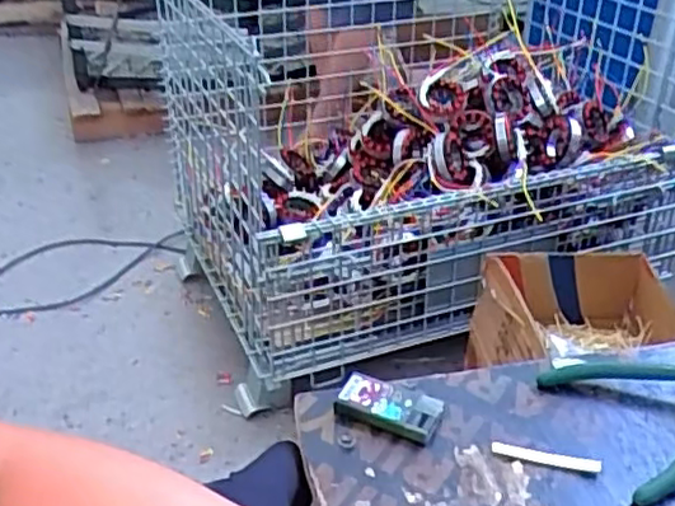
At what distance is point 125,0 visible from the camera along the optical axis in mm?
2263

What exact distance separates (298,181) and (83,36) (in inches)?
46.49

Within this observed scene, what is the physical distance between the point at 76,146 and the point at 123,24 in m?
0.39

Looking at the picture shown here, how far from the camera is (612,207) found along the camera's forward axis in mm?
1372

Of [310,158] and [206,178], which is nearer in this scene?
[206,178]

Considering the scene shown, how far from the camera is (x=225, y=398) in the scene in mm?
1400

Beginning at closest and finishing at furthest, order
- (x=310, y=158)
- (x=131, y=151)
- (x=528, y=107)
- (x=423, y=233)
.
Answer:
(x=423, y=233) → (x=528, y=107) → (x=310, y=158) → (x=131, y=151)

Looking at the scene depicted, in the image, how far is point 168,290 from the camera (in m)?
1.69

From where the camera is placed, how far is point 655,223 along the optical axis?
1414mm

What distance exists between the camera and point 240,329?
55.21 inches

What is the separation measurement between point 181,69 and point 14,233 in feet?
2.13

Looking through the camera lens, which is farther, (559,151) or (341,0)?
(341,0)

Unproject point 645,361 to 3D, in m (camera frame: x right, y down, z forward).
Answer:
(0.220, 0.078, 0.564)

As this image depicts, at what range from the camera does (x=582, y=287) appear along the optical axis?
1.22m

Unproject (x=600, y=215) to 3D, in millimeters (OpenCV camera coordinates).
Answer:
(461, -66, 1380)

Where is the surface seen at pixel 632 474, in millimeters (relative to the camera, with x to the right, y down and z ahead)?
(183, 138, 489)

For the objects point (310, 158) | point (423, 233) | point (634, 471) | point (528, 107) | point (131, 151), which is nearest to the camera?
point (634, 471)

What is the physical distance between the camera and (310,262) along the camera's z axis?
1.19 metres

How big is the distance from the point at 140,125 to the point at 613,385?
6.689ft

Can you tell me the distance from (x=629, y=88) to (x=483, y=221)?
17.36 inches

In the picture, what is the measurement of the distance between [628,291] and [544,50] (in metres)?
0.57

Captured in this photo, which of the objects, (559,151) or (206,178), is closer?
(559,151)

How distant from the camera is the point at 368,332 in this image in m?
1.30
